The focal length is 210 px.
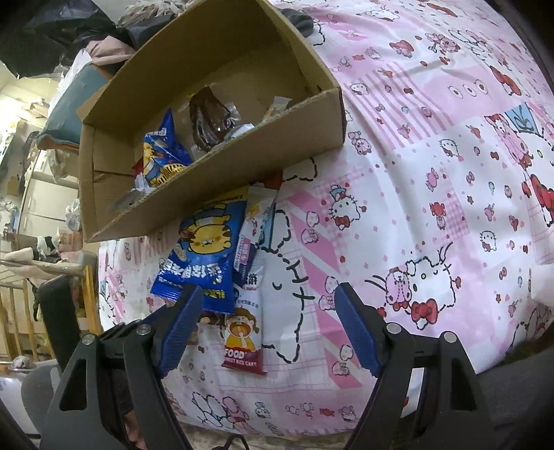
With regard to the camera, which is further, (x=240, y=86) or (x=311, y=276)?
(x=240, y=86)

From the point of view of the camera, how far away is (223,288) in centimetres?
15.8

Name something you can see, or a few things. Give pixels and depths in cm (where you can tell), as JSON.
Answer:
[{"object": "blue chip bag", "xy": [204, 256], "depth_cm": 16.8}, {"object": "box", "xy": [215, 180], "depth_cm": 15.4}, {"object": "printed sheet", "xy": [450, 173]}]

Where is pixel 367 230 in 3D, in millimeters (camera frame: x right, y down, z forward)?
(74, 0, 148)

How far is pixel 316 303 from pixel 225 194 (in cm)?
12.6

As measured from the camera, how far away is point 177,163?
20.8 cm

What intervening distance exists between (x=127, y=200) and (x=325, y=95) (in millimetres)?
165

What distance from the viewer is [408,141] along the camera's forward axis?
13.8 centimetres

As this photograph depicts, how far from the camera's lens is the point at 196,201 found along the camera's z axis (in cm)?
19.0

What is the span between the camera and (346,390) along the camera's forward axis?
0.411ft

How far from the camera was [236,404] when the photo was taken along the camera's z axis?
0.16 meters

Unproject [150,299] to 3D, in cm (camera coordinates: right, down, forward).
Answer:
(-15.6, 9.2, 24.1)

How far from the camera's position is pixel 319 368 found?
0.14 meters

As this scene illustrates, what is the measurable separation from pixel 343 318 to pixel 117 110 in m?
0.34

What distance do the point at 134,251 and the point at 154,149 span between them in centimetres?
15.5

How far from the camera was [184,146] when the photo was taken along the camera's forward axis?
0.22m

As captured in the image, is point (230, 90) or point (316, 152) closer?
point (316, 152)

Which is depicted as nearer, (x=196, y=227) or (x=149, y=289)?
(x=196, y=227)
